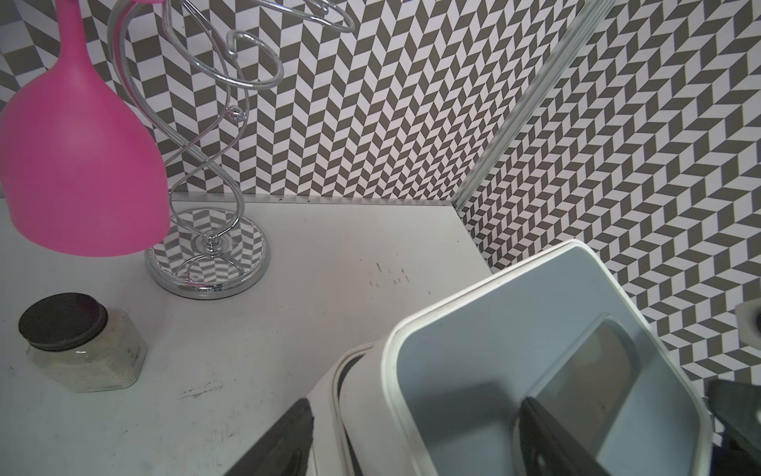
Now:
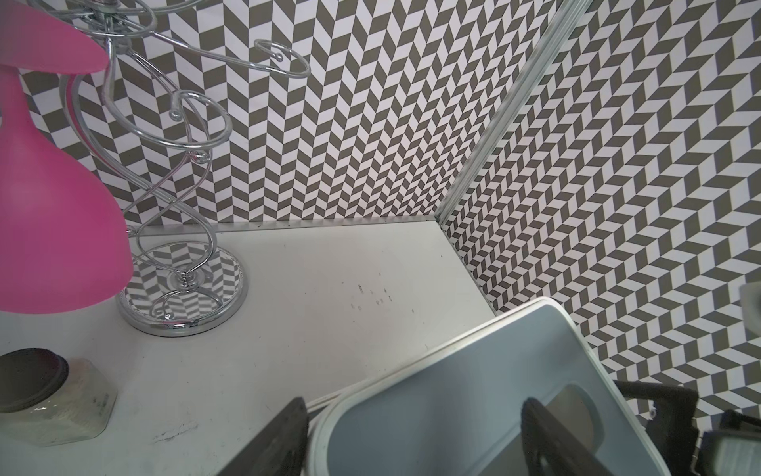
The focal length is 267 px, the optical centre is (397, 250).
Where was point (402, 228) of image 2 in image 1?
[419, 211]
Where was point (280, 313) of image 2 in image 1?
[301, 285]
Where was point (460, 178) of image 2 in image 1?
[480, 163]
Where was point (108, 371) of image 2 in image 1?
[138, 327]
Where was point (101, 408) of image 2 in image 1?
[134, 360]
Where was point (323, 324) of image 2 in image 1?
[342, 299]
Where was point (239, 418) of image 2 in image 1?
[262, 381]
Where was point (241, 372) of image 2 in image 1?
[263, 338]
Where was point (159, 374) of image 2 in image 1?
[186, 333]
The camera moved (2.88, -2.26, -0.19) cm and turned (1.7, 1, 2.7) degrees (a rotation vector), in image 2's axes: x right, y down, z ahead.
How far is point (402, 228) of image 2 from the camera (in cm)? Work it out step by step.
Same point in image 1: (419, 211)
Lens distortion: small
Without the rotation = (419, 211) rotated by (-1.7, -1, -2.7) degrees = (413, 218)
Parallax in x = 413 − 402 = 11 px
Pixels from centre = 413 − 397 = 16 px
Depth = (focal length × move right − pixels from centre × move ahead) / parallax = (267 × 2.88 − 16 × (-0.19)) / 11 = (768.96 − (-3.04)) / 11 = 772 / 11 = 70.2 cm
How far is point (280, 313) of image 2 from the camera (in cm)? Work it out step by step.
Same point in image 1: (301, 285)
Lens distortion: small
Without the rotation = (301, 285) rotated by (-1.7, -1, -2.7) degrees = (297, 298)
Parallax in x = 297 − 280 = 17 px
Pixels from centre = 297 − 397 = -100 px
Depth = (focal length × move right − pixels from centre × move ahead) / parallax = (267 × 2.88 − (-100) × (-0.19)) / 17 = (768.96 − 19) / 17 = 749.96 / 17 = 44.1 cm
